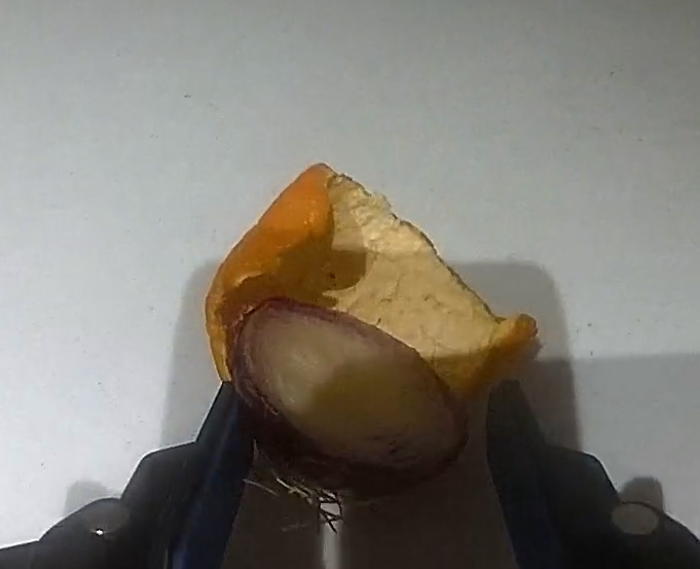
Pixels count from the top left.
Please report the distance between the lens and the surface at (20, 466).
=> approx. 12.8 centimeters
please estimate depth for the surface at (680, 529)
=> approx. 7.5 centimeters
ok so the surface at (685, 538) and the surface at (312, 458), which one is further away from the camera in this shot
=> the surface at (312, 458)
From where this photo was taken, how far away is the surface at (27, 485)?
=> approx. 12.6 centimeters
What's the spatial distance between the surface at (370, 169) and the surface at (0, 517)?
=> approx. 13.2 centimeters
